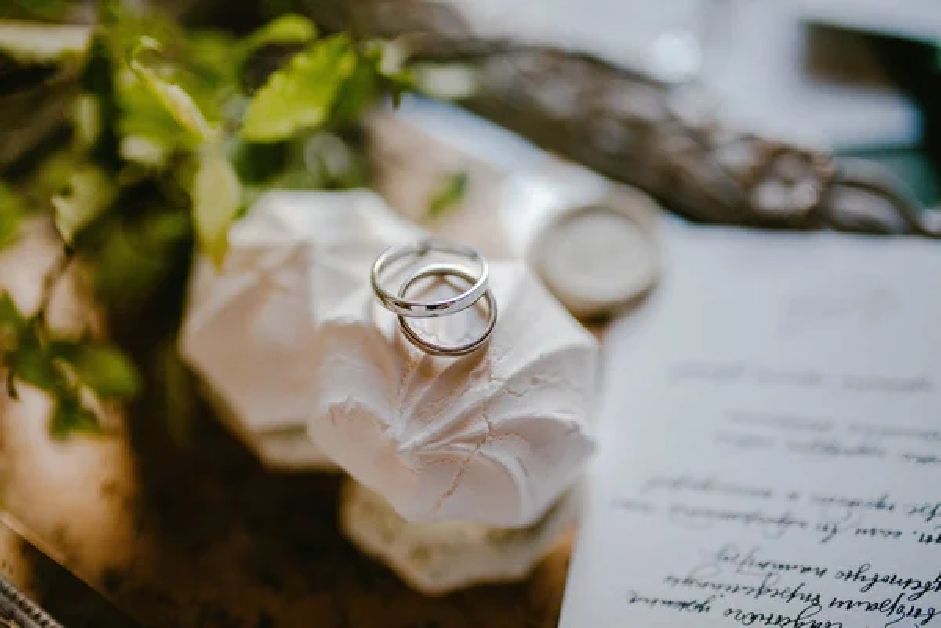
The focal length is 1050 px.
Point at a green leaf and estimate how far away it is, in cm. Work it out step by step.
Location: (215, 203)
Edge pixels: (215, 149), (215, 264)
Size in pixels = 264 - 149 = 115 px
True size ≈ 2.2 cm
Distance from the camera = focal length * true size / size in pixels = 1050 * 2.2 / 115 = 20.1 cm
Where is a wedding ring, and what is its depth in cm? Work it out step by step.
Location: (432, 305)
Edge pixels: (372, 283), (488, 277)
Size in pixels = sqrt((488 - 372)^2 + (283 - 277)^2) = 116 px
True size ≈ 2.0 cm
Distance from the camera = focal length * true size / size in pixels = 1050 * 2.0 / 116 = 18.1 cm
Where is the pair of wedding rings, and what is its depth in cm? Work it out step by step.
Location: (439, 305)
Edge pixels: (380, 255), (493, 328)
Size in pixels = sqrt((493 - 380)^2 + (328 - 255)^2) = 135 px
True size ≈ 2.5 cm
Distance from the camera = focal length * true size / size in pixels = 1050 * 2.5 / 135 = 19.4 cm
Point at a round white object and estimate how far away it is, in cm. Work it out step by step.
Location: (596, 256)
Edge pixels: (537, 272), (654, 240)
Size in pixels = sqrt((654 - 537)^2 + (272 - 240)^2) = 121 px
True size ≈ 3.0 cm
Distance from the camera = focal length * true size / size in pixels = 1050 * 3.0 / 121 = 26.0 cm
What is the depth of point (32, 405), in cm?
24.3
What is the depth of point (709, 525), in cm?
21.7
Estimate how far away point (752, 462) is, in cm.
22.4
